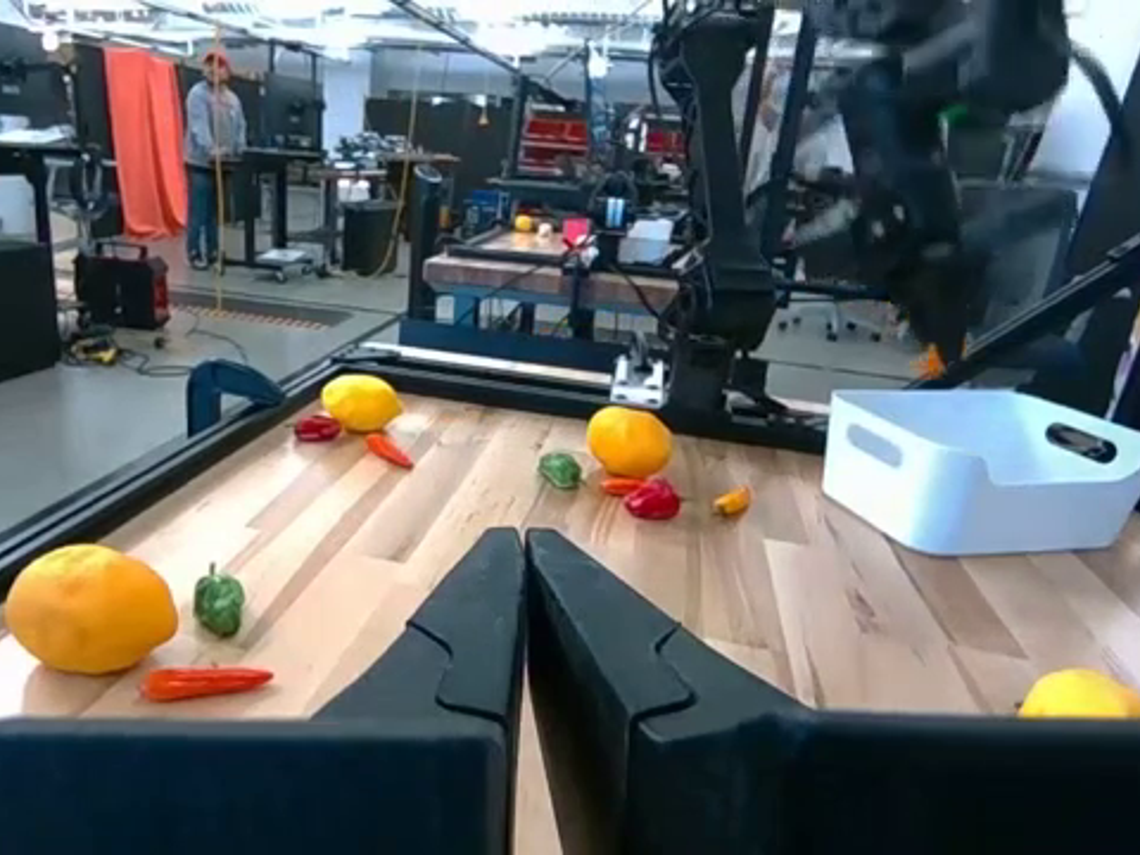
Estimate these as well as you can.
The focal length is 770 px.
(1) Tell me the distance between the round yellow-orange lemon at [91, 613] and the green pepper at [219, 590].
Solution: 7.0 cm.
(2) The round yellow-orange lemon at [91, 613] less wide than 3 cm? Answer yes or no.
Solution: No.
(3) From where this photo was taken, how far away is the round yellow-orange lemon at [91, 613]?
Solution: 34.0 cm.
